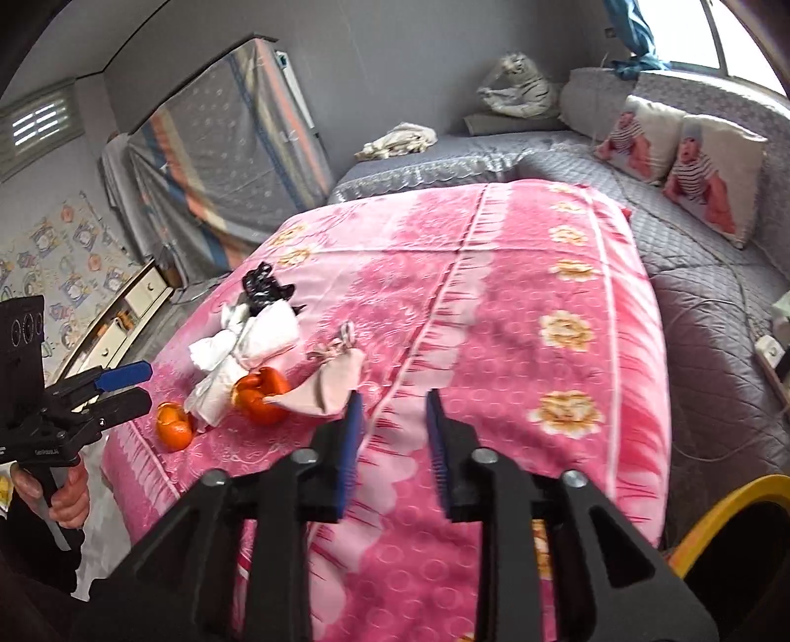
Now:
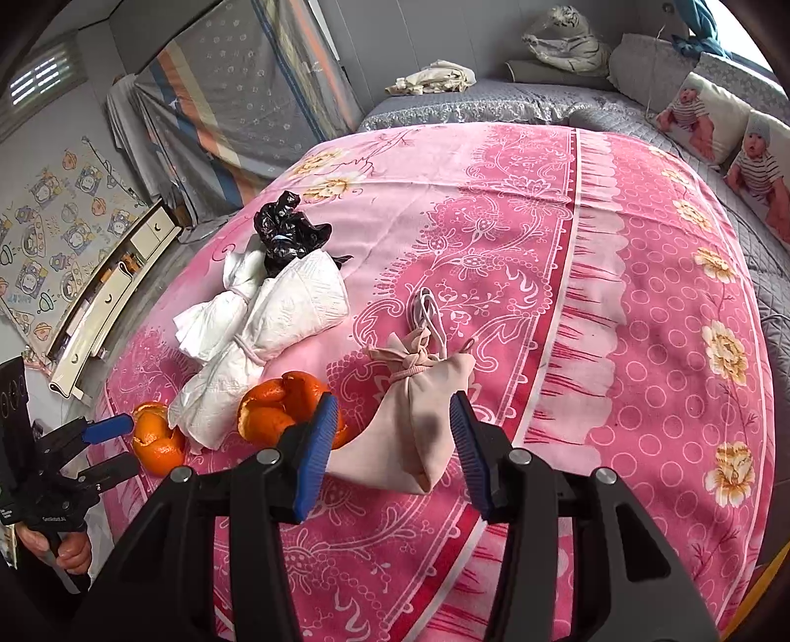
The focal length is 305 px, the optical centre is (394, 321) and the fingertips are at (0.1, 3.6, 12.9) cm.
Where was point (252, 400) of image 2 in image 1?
[240, 384]
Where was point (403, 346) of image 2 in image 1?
[323, 348]
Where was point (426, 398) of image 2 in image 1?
[330, 371]
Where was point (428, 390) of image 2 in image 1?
[332, 368]
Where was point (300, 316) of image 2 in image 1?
[270, 338]
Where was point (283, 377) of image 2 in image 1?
[259, 371]
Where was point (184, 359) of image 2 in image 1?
[194, 376]
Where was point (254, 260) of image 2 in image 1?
[242, 309]
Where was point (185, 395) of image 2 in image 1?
[197, 388]
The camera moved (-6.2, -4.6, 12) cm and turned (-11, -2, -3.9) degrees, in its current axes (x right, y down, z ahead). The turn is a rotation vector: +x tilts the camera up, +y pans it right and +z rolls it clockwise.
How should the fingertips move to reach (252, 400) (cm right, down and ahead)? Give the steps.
In image 1: (240, 384)
Lens distortion: large, but it mostly cancels out here
Corrected for the turn = (240, 384) rotated by (11, 2, 3.9) degrees = (254, 314)
Disparity in y = 314 - 400 = -86 px
Pixels from centre = 314 - 321 = -7 px
Depth = (focal length × move down - pixels from centre × move ahead) / disparity = (305 × (-4.6) - (-7) × 12) / (-86) = (-1403 - (-84)) / (-86) = -1319 / (-86) = 15.3 cm
Right of the camera ≈ -8.0 cm
Down from the camera ≈ 4.5 cm
From the fingertips = (right, down, depth) - fingertips = (-8.0, 4.5, 15.3) - (0.1, 3.6, 12.9) = (-8.1, 0.9, 2.4) cm
Between the fingers? no
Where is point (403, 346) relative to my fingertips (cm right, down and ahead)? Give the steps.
In image 1: (323, 348)
Lens distortion: small
Corrected for the turn = (323, 348) rotated by (11, 2, 3.9) degrees = (334, 285)
Disparity in x = 334 - 403 = -69 px
Pixels from centre = 334 - 394 = -60 px
Depth = (focal length × move right - pixels from centre × move ahead) / disparity = (305 × (-6.2) - (-60) × 12) / (-69) = (-1891 - (-720)) / (-69) = -1171 / (-69) = 17.0 cm
Right of the camera = (x - centre x) × depth / focal length = (403 - 394) × 17.0 / 305 = 0.5 cm
Down from the camera = (y - centre y) × depth / focal length = (346 - 321) × 17.0 / 305 = 1.4 cm
From the fingertips = (right, down, depth) - fingertips = (0.5, 1.4, 17.0) - (0.1, 3.6, 12.9) = (0.4, -2.2, 4.1) cm
Between the fingers? no
